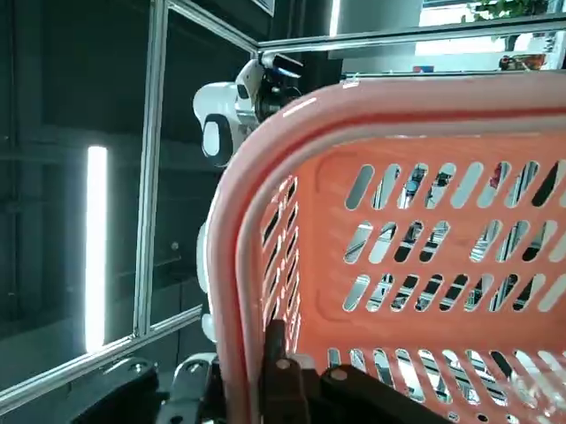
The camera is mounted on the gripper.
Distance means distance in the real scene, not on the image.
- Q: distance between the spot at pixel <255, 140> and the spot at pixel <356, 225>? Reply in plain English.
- The real-world distance between the spot at pixel <255, 140> and the spot at pixel <356, 225> is approximately 17.7 cm.
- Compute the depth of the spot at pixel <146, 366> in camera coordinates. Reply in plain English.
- Measured from the camera, the spot at pixel <146, 366> is 10.4 cm away.
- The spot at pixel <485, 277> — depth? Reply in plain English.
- From the lens, the spot at pixel <485, 277> is about 26.3 cm away.
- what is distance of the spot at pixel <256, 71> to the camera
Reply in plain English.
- The spot at pixel <256, 71> sits 60.0 cm from the camera.
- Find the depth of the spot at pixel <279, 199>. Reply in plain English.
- The spot at pixel <279, 199> has a depth from the camera of 17.3 cm.
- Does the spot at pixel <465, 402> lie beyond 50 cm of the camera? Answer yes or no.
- no
